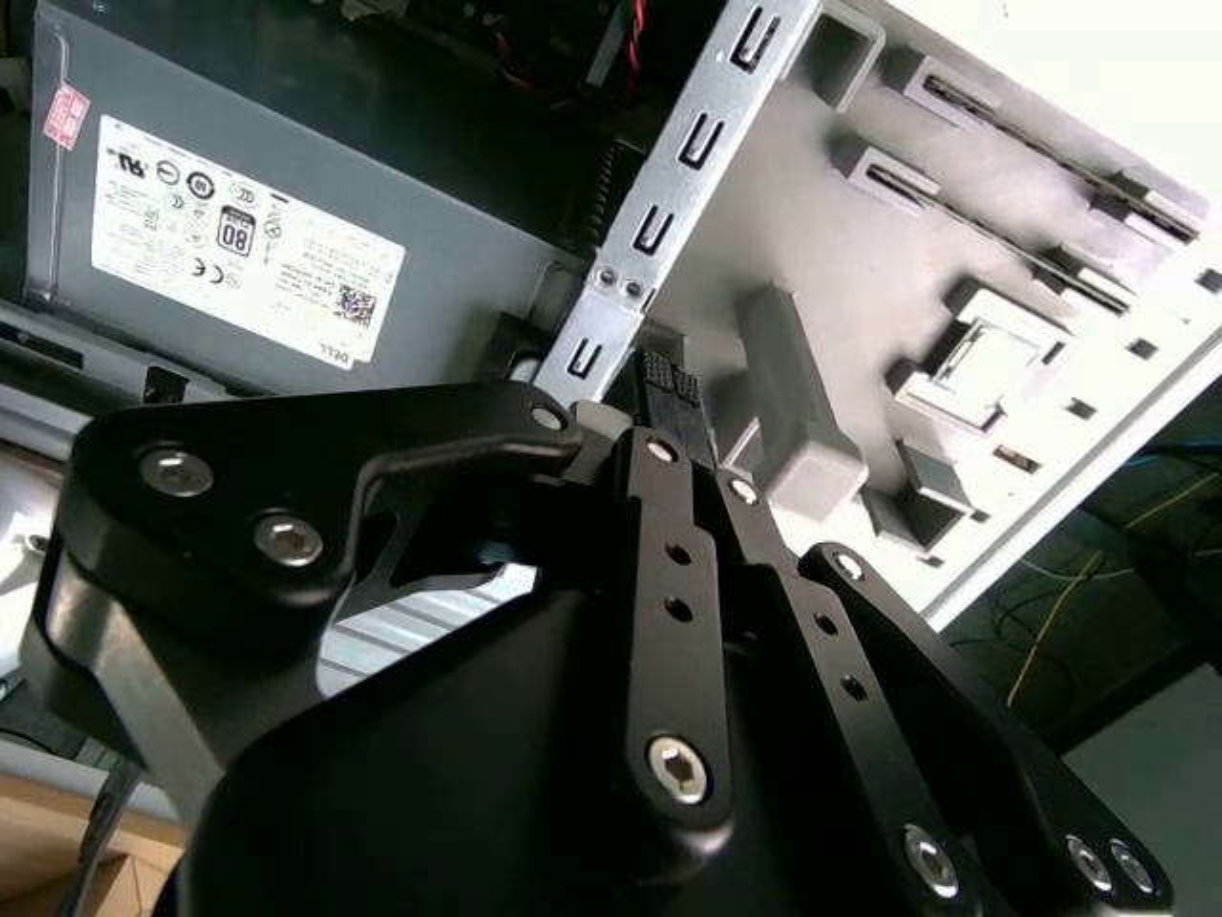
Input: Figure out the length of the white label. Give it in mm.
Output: 77 mm
